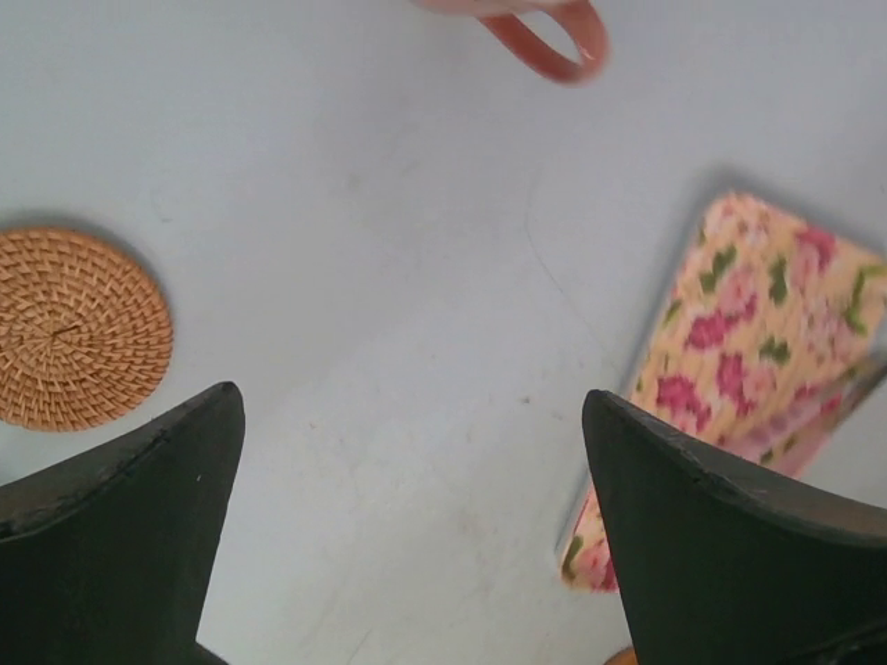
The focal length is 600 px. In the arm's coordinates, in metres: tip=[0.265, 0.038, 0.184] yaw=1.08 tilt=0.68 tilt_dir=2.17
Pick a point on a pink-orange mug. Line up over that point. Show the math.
Pink-orange mug: pixel (595, 54)
Where the gripper would land: (292, 277)
Offset right in the image ≈ 0.115 m
Offset up in the image ≈ 0.100 m
Image right, in the arm's axes = (cos(yaw), sin(yaw)) = (cos(1.08), sin(1.08)) = (0.471, 0.882)
Image up, in the arm's axes = (-sin(yaw), cos(yaw)) = (-0.882, 0.471)
Move = offset right × image right + offset up × image up = 0.115 × (0.471, 0.882) + 0.100 × (-0.882, 0.471) = (-0.034, 0.149) m
Target = tip + move = (0.265, 0.038) + (-0.034, 0.149) = (0.231, 0.187) m
Length of the move = √((-0.034)² + 0.149²) = 0.153 m
Lined up to begin with (within 0.02 m)? 0.153 ≥ 0.02, so no
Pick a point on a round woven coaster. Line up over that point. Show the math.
Round woven coaster: pixel (47, 326)
Where the gripper would land: (292, 277)
Offset right in the image ≈ -0.113 m
Offset up in the image ≈ -0.014 m
Image right, in the arm's axes = (cos(yaw), sin(yaw)) = (cos(1.08), sin(1.08)) = (0.471, 0.882)
Image up, in the arm's axes = (-sin(yaw), cos(yaw)) = (-0.882, 0.471)
Move = offset right × image right + offset up × image up = -0.113 × (0.471, 0.882) + (-0.014) × (-0.882, 0.471) = (-0.041, -0.106) m
Target = tip + move = (0.265, 0.038) + (-0.041, -0.106) = (0.224, -0.068) m
Length of the move = √((-0.041)² + (-0.106)²) = 0.114 m
Lined up to begin with (within 0.02 m)? 0.114 ≥ 0.02, so no
